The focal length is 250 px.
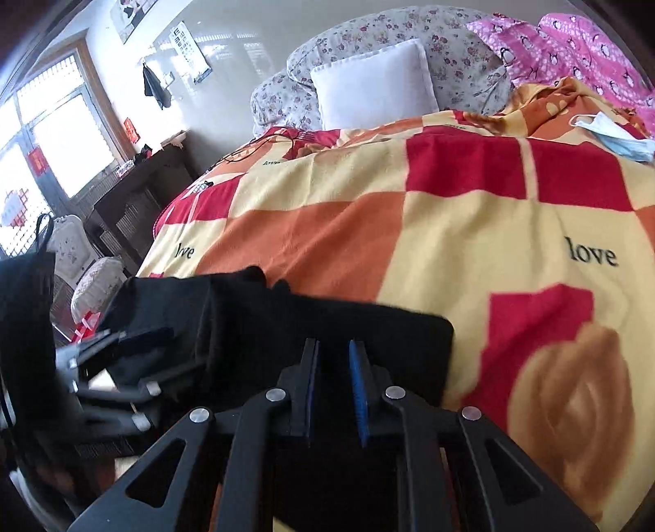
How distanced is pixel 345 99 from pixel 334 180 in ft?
1.874

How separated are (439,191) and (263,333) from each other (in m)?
0.183

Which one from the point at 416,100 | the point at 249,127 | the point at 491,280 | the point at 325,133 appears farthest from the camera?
the point at 249,127

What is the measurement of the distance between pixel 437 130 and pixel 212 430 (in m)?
0.459

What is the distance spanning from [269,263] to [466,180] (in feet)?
0.662

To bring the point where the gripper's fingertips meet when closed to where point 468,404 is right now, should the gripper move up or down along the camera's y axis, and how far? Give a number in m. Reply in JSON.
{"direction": "down", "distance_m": 0.026}

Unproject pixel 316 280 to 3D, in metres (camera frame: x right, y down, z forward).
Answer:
(-0.013, 0.000, 0.201)

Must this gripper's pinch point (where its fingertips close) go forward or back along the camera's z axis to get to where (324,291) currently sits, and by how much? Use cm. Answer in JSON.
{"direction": "forward", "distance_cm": 6.3}

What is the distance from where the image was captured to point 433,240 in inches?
7.10

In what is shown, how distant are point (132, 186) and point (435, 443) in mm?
1923

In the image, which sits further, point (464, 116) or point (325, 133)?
point (325, 133)

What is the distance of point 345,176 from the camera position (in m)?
0.247

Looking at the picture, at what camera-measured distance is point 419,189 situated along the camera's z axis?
206 mm

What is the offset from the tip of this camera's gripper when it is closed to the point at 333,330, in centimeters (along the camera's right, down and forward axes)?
(0.0, -1.1, 0.2)

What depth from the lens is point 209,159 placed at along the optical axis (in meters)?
1.580

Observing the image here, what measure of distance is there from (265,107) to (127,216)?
1.938 m

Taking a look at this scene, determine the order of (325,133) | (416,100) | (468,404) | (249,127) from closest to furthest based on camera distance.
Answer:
(468,404) < (416,100) < (325,133) < (249,127)

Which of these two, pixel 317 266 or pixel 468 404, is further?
pixel 317 266

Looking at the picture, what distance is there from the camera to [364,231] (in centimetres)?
21.8

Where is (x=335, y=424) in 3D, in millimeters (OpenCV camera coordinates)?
(1, 67, 106)

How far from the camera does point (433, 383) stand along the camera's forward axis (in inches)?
4.22

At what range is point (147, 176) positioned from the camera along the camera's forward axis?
4.265 feet

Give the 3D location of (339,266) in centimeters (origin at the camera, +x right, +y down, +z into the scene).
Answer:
(0.6, -1.2, 20.4)

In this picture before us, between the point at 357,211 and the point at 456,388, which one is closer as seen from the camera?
the point at 456,388

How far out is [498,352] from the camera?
0.112 meters

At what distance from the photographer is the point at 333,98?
637 mm

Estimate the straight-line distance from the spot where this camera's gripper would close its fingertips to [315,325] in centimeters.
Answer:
1.7
